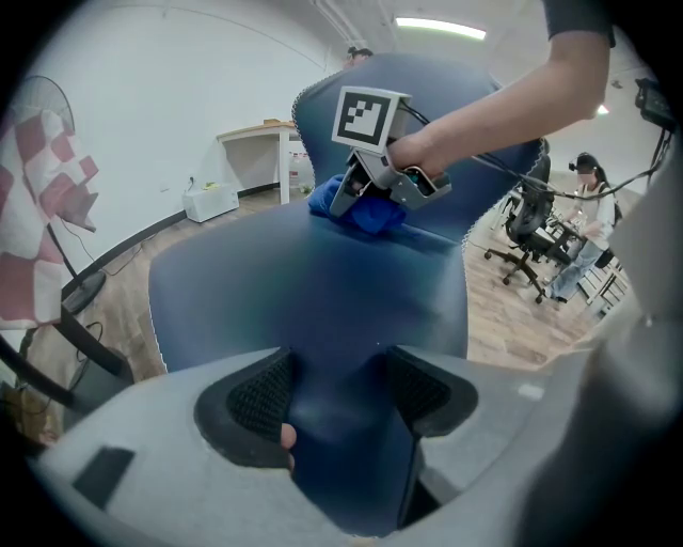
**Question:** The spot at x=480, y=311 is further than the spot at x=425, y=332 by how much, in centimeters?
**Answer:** 69 centimeters

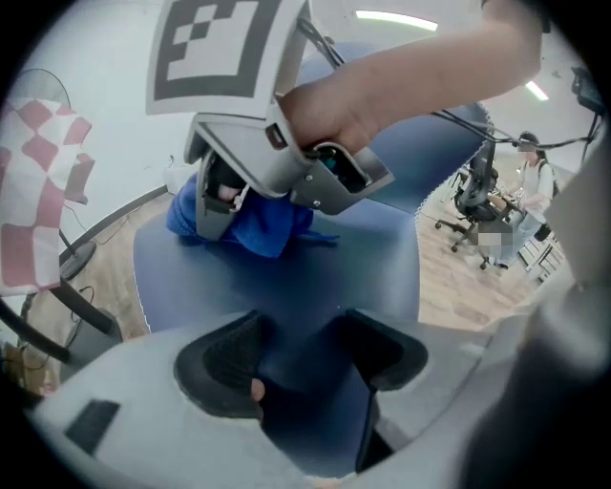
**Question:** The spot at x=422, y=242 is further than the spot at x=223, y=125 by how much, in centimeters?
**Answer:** 103 centimeters

